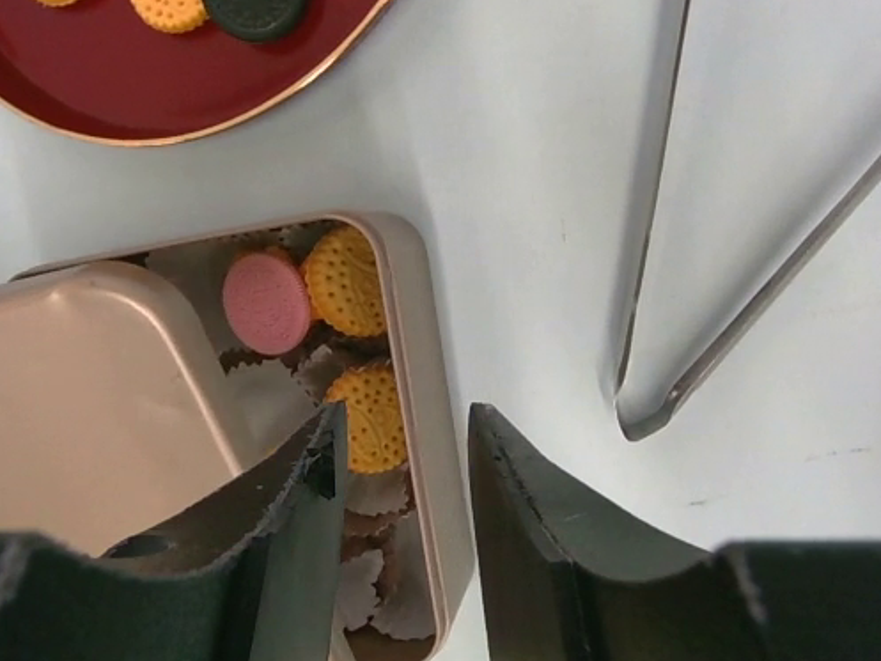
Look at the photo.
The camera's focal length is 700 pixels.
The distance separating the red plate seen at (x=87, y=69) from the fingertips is 286 millimeters.
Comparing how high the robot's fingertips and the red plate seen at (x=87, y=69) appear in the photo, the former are lower.
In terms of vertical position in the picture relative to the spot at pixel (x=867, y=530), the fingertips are further up.
